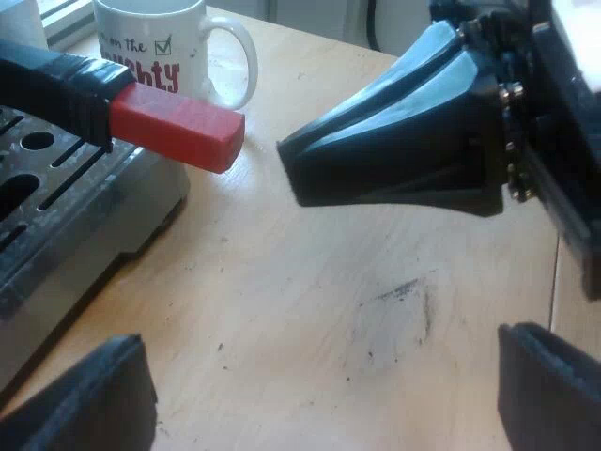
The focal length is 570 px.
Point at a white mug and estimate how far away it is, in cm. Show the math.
Pixel: (178, 47)
Edges: (96, 21), (257, 65)
Size in the image = √((257 − 96)² + (65 − 21)²) = 167 px
Real size ≈ 11.8 cm
Depth = focal length × real size / size in the image = 570 × 11.8 / 167 = 40.3 cm
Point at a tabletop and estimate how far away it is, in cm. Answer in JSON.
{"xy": [310, 282], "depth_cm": 35.7}
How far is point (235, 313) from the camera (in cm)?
33.4
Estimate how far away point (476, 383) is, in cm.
31.6
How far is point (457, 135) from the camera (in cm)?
17.1
